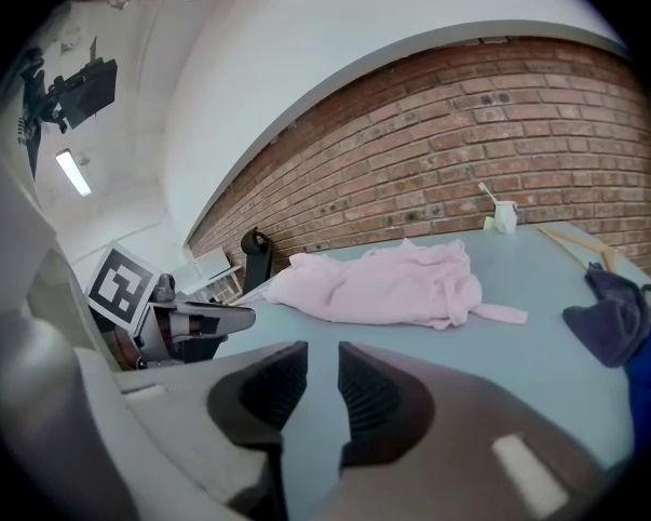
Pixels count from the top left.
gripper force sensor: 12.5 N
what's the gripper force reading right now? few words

12.5 N

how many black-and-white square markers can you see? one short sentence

There is one black-and-white square marker.

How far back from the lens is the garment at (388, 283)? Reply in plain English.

The garment at (388, 283) sits about 30.1 centimetres away.

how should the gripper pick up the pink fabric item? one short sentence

Pinch a raised fold gently and lift slowly so it doesn't snag or drag.

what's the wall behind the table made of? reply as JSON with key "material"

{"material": "brick"}

